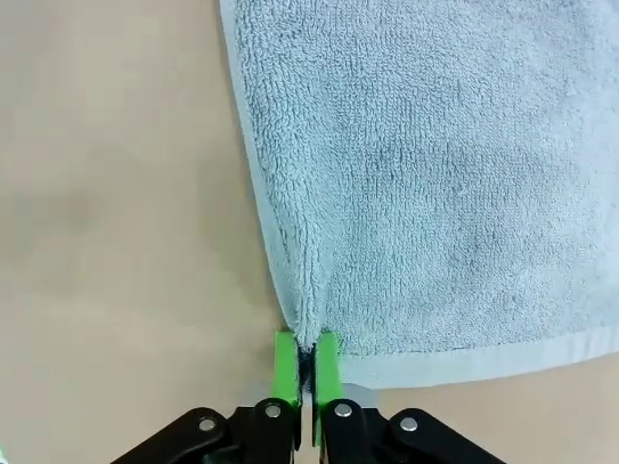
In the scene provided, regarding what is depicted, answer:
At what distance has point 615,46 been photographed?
0.13 m

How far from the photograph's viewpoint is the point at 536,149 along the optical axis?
0.459ft

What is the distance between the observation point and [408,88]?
0.13m

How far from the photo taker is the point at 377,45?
0.13 meters

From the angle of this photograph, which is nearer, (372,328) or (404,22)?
(404,22)

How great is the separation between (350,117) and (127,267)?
0.10m

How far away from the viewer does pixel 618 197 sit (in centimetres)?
14.6

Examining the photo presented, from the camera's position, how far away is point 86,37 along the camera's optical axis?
122 mm

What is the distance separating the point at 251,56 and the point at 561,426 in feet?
0.78

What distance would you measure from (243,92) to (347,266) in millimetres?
70

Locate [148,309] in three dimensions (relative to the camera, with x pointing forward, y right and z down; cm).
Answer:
(15.1, -6.3, 3.0)

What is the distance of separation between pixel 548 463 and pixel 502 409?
7.3 cm

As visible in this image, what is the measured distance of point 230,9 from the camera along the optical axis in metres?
0.12

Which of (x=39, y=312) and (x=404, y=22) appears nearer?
(x=404, y=22)

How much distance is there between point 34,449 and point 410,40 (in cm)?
27.1

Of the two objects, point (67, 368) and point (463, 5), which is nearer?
point (463, 5)

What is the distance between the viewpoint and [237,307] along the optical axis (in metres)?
0.15

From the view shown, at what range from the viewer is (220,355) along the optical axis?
6.21 inches

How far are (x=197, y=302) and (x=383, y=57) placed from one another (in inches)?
4.37

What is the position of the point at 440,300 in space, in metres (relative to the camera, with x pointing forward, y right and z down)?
(0.153, 0.051, 0.026)

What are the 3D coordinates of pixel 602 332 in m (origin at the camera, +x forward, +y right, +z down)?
(0.163, 0.144, 0.048)
